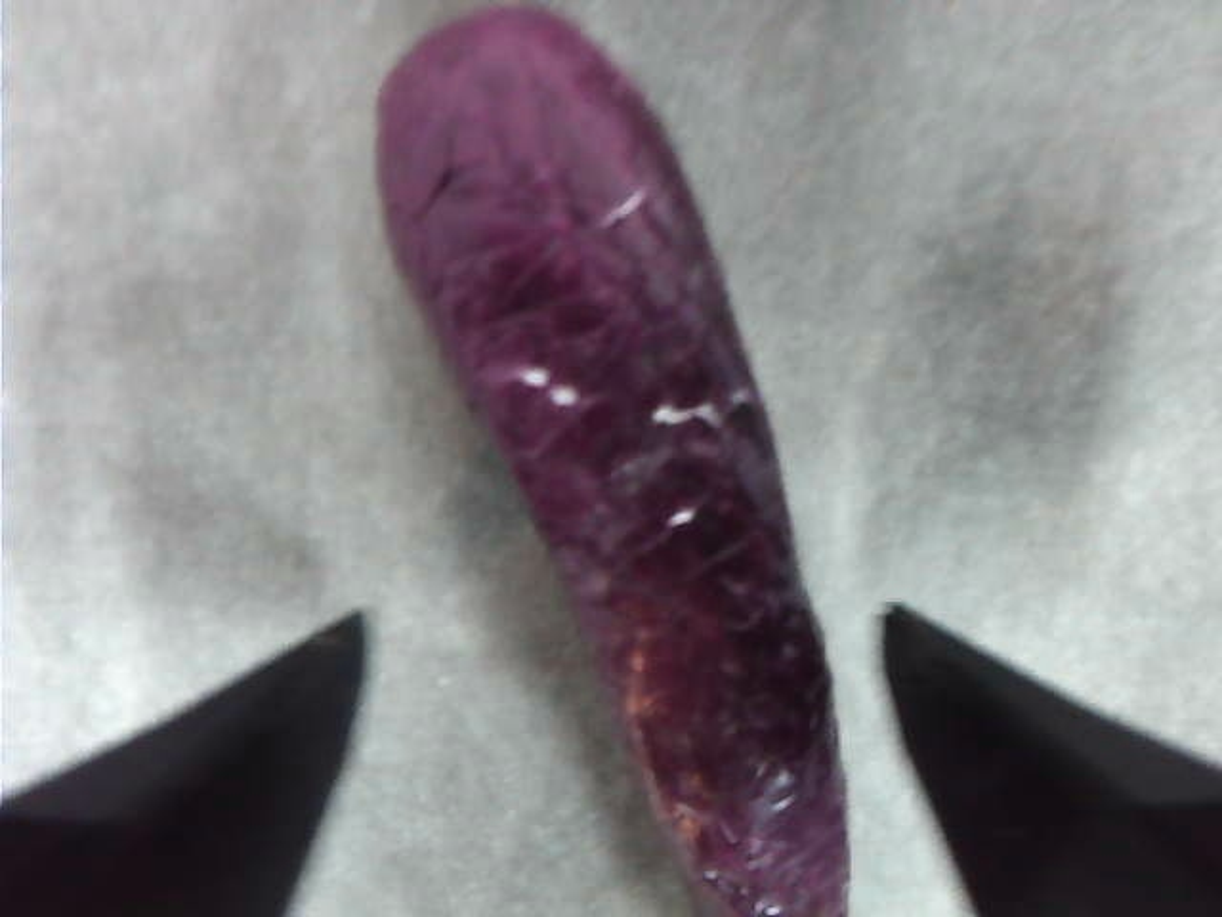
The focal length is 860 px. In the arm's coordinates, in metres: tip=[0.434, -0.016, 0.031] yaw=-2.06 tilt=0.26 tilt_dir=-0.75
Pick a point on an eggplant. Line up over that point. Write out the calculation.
Eggplant: at (590, 461)
Where the gripper would land: (625, 635)
Offset right in the picture ~ -0.006 m
Offset up in the picture ~ 0.028 m
Picture right, in the arm's axes = (cos(yaw), sin(yaw)) = (cos(-2.06), sin(-2.06)) = (-0.470, -0.883)
Picture up, in the arm's axes = (-sin(yaw), cos(yaw)) = (0.883, -0.470)
Move = offset right * picture right + offset up * picture up = -0.006 * (-0.470, -0.883) + 0.028 * (0.883, -0.470) = (0.028, -0.008) m
Target = tip + move = (0.434, -0.016) + (0.028, -0.008) = (0.462, -0.024) m
Distance to move = sqrt(0.028**2 + (-0.008)**2) = 0.029 m
Lined up already (within 0.02 m)? 0.029 >= 0.02, so no
